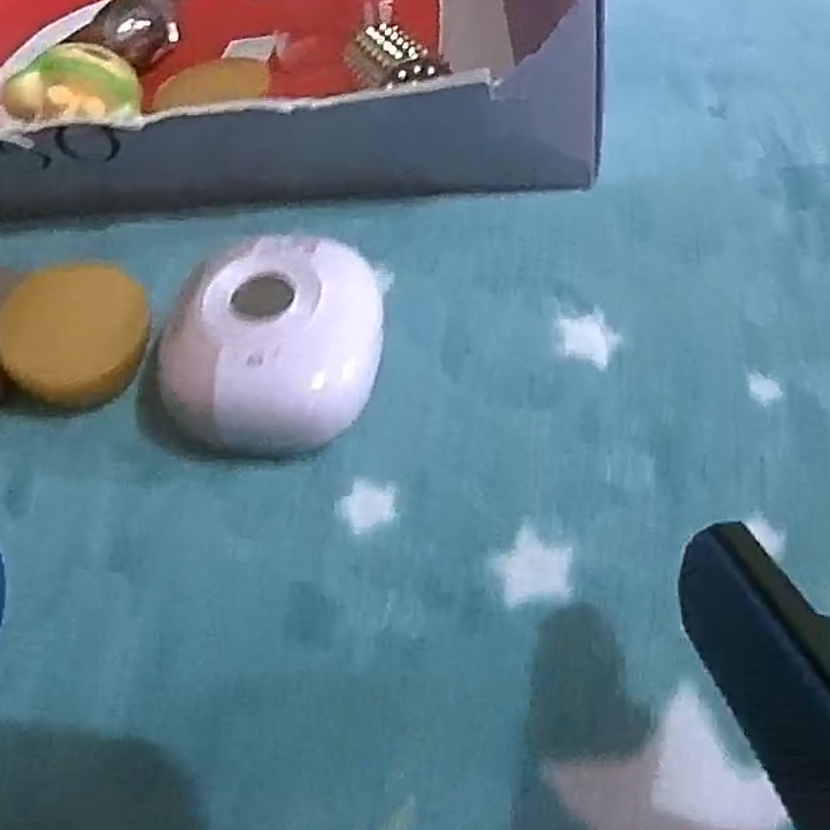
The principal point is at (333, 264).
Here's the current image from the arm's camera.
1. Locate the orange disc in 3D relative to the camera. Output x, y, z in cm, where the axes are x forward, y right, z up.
(18.0, -6.0, -0.9)
